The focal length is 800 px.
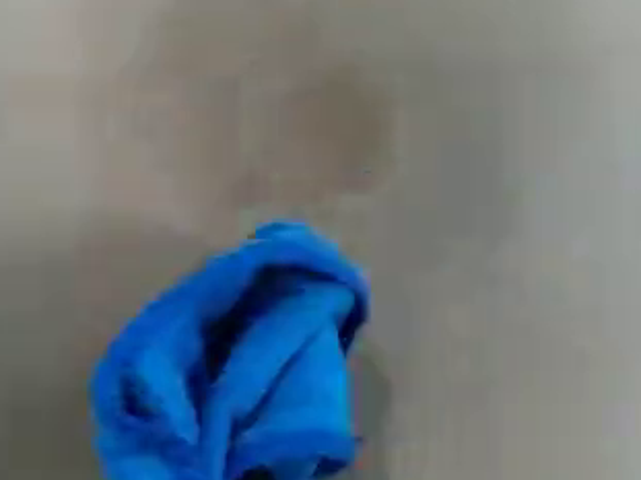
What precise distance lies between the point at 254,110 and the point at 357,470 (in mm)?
102

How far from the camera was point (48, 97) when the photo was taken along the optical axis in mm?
193

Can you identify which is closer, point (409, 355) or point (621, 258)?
point (409, 355)

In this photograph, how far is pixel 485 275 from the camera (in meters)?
0.24

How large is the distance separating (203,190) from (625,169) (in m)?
0.14

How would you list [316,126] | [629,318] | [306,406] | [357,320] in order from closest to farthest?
[306,406] < [357,320] < [316,126] < [629,318]

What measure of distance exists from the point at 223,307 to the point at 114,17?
9.4cm

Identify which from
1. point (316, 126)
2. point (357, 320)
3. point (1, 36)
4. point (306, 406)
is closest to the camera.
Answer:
point (306, 406)

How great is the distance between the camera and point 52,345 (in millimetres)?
190

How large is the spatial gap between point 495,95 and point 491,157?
0.02 metres

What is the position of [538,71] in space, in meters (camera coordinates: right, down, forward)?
(0.066, -0.052, 0.252)

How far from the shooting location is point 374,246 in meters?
0.23

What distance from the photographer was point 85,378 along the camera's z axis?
0.19 metres

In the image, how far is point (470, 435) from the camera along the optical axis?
0.772 feet

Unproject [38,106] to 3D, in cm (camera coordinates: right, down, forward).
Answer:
(-7.0, -3.3, 19.2)

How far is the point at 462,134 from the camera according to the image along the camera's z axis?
0.24 metres

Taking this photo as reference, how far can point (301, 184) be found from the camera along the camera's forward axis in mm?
218

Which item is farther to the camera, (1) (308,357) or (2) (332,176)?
(2) (332,176)

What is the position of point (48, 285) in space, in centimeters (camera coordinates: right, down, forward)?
(-6.6, 1.1, 19.0)

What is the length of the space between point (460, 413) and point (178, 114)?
0.12 meters

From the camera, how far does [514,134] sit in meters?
0.25

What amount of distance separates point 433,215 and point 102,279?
0.317 ft

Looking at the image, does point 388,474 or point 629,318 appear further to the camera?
point 629,318
